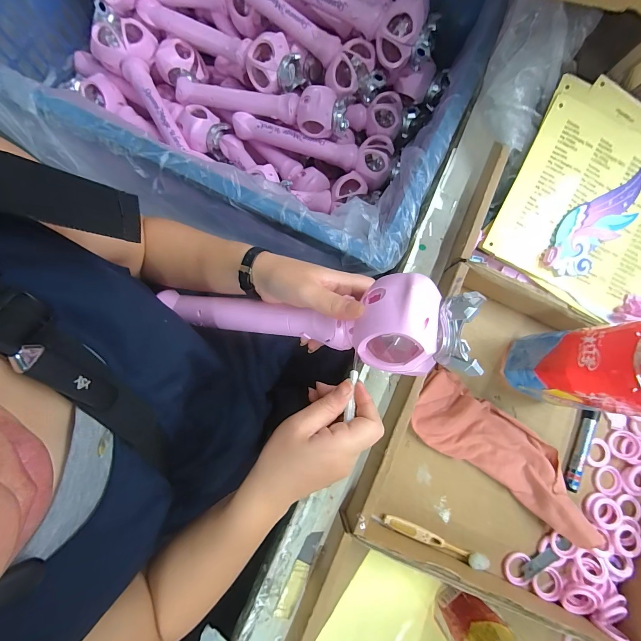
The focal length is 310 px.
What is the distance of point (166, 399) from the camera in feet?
0.914

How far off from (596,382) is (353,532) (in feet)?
0.929

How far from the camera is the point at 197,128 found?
667 millimetres

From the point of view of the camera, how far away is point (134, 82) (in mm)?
656

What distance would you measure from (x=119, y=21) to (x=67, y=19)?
0.123 m

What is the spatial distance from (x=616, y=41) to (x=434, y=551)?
0.690 meters

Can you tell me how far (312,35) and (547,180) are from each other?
526mm

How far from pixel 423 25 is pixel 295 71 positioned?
0.242 meters

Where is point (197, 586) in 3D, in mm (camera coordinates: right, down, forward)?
(-110, 238, 269)

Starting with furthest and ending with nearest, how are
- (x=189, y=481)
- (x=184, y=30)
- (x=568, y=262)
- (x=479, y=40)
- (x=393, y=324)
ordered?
1. (x=184, y=30)
2. (x=479, y=40)
3. (x=568, y=262)
4. (x=189, y=481)
5. (x=393, y=324)

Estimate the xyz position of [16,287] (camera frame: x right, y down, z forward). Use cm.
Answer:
(-17.6, -1.9, 18.0)

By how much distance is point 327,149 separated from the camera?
662mm

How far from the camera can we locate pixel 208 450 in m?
0.387

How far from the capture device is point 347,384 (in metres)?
0.266

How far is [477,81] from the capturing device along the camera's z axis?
0.464 metres

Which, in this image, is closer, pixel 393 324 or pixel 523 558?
pixel 393 324

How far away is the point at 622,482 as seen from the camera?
16.20 inches

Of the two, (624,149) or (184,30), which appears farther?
(184,30)

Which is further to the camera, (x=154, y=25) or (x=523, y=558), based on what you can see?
(x=154, y=25)

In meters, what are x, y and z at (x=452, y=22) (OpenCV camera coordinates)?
(0.257, -0.580, 0.640)

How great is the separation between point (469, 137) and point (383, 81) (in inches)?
10.45

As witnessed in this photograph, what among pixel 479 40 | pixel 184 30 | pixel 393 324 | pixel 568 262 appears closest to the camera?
pixel 393 324

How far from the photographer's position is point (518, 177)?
0.416 m
